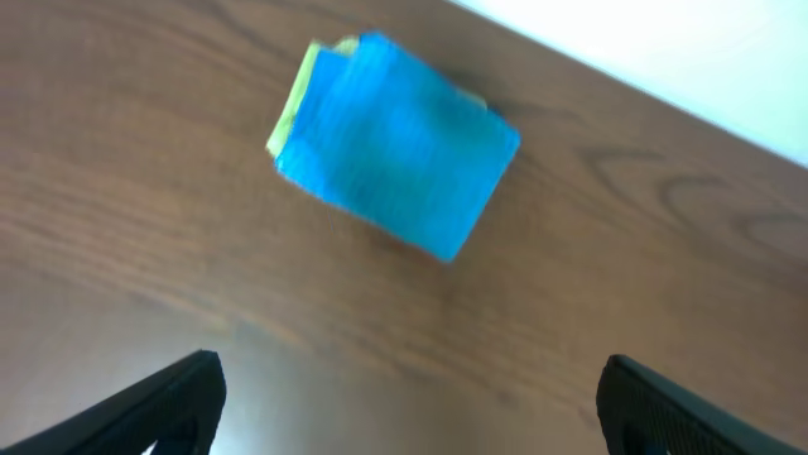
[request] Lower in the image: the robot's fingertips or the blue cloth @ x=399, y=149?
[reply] the robot's fingertips
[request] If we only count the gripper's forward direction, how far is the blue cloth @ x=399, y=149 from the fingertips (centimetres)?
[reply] 22.6
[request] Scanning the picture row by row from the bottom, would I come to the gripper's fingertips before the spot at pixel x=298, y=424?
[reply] no
